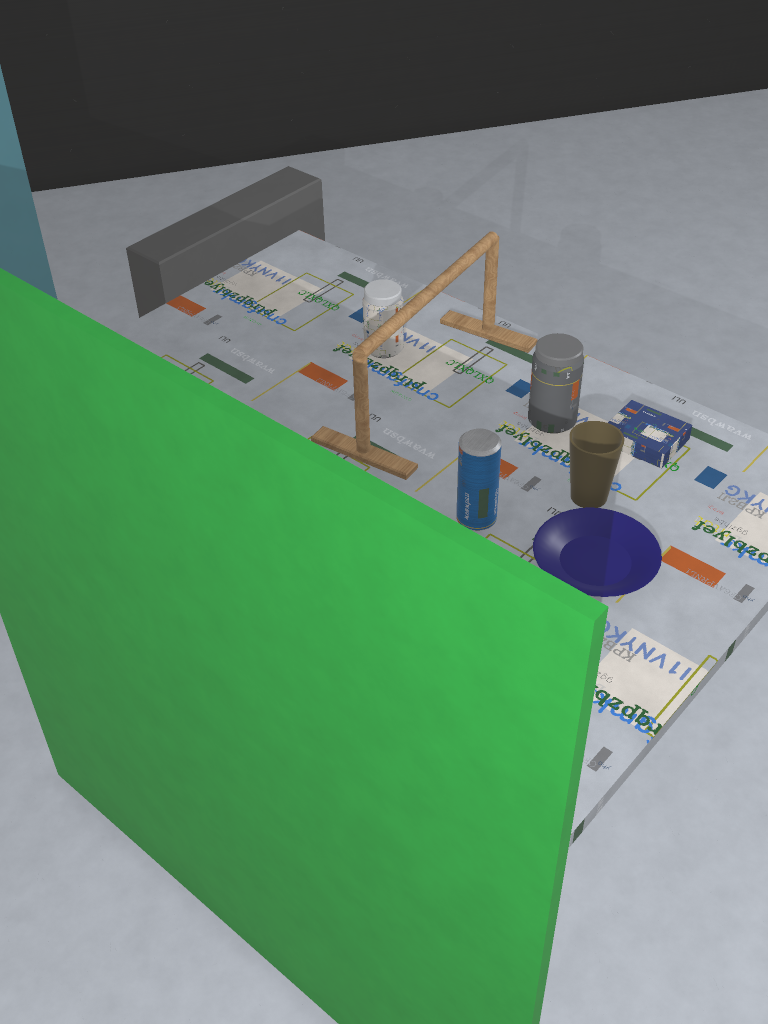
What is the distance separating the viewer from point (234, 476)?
1157mm

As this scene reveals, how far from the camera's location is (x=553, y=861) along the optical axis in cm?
113.7

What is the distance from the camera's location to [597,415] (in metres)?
1.67

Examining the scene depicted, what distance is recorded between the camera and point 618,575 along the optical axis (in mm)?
1428

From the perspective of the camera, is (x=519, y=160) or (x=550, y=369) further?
(x=519, y=160)

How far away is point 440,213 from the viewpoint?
154.99 inches

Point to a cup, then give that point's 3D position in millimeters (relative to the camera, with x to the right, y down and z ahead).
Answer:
[593, 467], at (267, -57, 1466)

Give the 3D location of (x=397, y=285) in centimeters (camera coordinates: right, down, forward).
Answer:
(2.0, -34.3, 173.9)

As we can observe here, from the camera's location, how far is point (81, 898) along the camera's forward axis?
2078 mm

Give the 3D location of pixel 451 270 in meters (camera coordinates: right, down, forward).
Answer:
(0.096, -0.343, 1.631)

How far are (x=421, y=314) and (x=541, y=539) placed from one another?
57.0cm

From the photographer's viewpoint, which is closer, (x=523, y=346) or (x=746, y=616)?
(x=746, y=616)

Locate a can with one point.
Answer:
[478, 479]

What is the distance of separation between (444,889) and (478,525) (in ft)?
1.48

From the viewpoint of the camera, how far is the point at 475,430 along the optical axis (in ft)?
4.72

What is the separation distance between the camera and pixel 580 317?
3446 mm

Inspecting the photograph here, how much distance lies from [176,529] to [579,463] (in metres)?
0.52

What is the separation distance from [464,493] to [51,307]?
546 mm

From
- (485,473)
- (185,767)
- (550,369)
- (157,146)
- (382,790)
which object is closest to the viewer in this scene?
(382,790)
